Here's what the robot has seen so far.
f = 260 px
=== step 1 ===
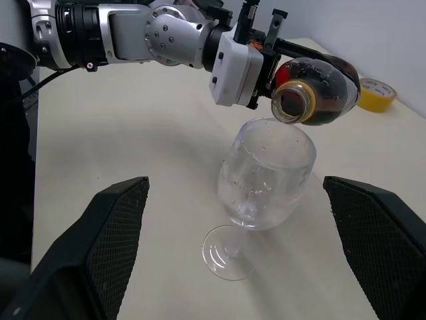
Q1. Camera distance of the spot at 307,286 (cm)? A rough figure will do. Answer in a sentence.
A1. It's about 29 centimetres away.

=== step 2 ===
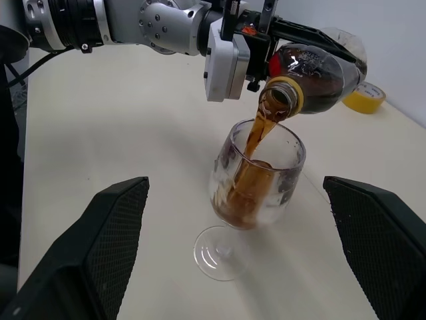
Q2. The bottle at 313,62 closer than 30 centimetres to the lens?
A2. Yes

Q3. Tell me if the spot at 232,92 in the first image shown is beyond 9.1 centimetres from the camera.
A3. Yes

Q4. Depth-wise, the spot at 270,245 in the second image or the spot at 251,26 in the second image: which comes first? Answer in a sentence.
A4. It looks like the spot at 251,26 in the second image is nearer.

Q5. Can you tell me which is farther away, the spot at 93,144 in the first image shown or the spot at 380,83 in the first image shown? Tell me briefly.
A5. the spot at 380,83 in the first image shown

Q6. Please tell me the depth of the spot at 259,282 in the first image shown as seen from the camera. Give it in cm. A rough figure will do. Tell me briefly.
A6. Around 29 centimetres.

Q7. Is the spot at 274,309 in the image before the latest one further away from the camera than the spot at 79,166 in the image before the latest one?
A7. No

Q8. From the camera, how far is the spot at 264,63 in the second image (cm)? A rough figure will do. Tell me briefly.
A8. Estimated at 22 centimetres.

